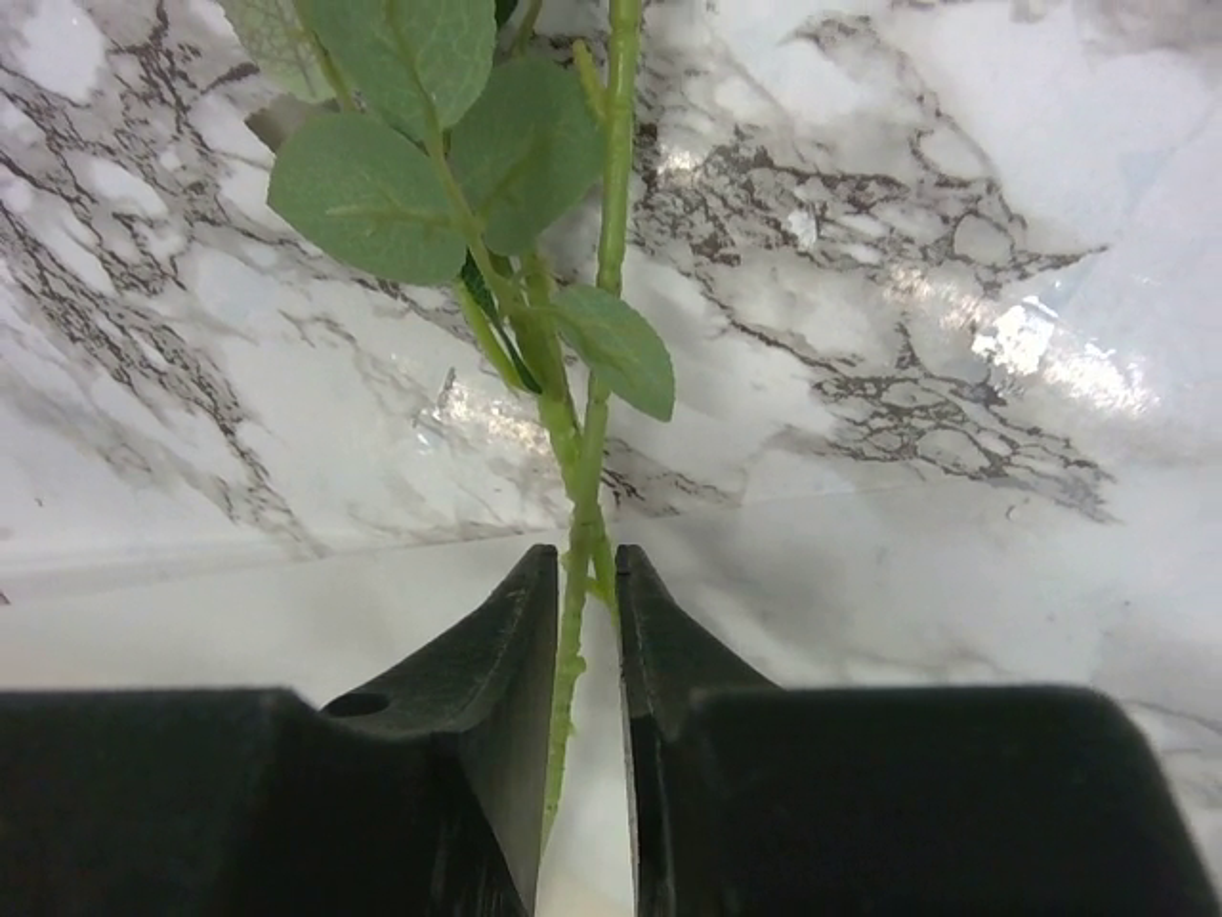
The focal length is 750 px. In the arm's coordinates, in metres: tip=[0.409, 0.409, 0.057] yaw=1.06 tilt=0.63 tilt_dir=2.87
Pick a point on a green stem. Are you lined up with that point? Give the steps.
Green stem: at (585, 480)
Spot straight below the gripper: (613, 509)
Gap right in the picture ≈ -0.005 m
Gap up in the picture ≈ 0.010 m
Picture right, in the arm's axes = (cos(yaw), sin(yaw)) = (cos(1.06), sin(1.06)) = (0.489, 0.872)
Picture up, in the arm's axes = (-sin(yaw), cos(yaw)) = (-0.872, 0.489)
Move = gap right × picture right + gap up × picture up = -0.005 × (0.489, 0.872) + 0.010 × (-0.872, 0.489) = (-0.011, 0.001) m
Goal = tip + move = (0.409, 0.409) + (-0.011, 0.001) = (0.398, 0.410) m
Length of the move = √((-0.011)² + 0.001²) = 0.011 m
Lined up (within 0.02 m)? 0.011 < 0.02, so yes
